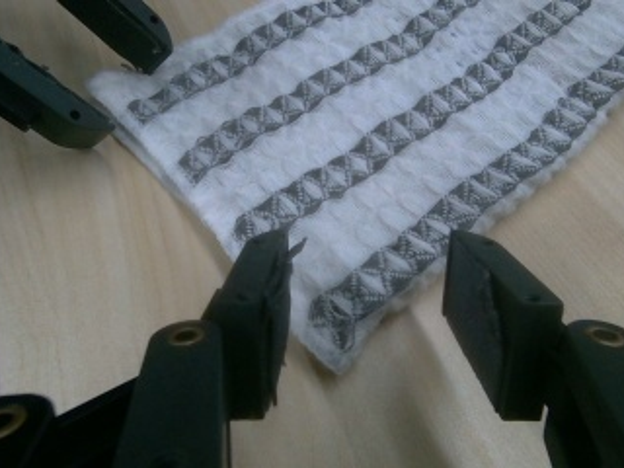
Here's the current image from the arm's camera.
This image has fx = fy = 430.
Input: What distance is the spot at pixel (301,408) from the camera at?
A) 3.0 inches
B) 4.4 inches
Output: B
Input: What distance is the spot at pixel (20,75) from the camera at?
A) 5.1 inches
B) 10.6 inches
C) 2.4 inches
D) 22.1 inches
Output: A
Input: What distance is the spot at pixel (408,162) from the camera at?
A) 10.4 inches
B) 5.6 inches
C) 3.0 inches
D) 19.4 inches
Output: B
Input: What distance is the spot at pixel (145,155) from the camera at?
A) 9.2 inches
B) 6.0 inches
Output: B
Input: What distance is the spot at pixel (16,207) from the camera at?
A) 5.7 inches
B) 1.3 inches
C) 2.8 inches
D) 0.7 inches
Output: A
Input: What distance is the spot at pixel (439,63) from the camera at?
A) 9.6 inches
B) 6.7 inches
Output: B
